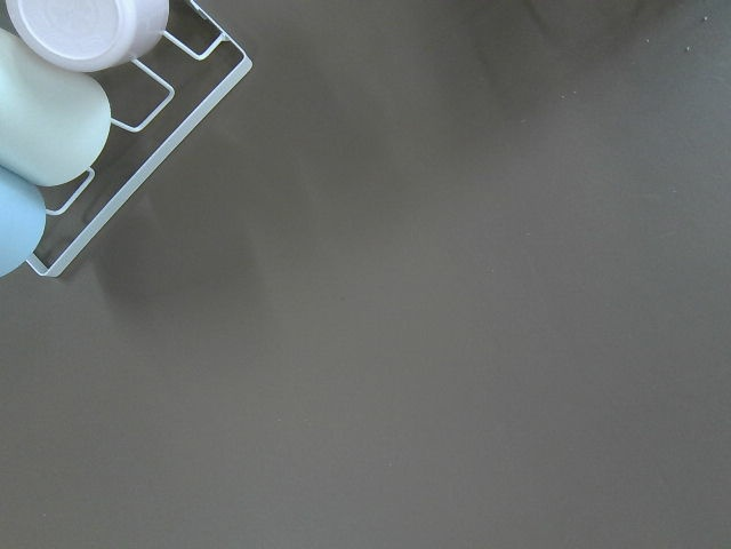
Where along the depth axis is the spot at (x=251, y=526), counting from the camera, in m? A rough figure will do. ~0.38 m
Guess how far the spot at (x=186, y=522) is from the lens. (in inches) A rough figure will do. ~15 in
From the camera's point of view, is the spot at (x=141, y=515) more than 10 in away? Yes
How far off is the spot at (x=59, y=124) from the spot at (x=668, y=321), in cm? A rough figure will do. ~40 cm
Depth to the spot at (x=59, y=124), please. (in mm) ~298 mm
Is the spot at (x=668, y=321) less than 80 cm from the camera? Yes
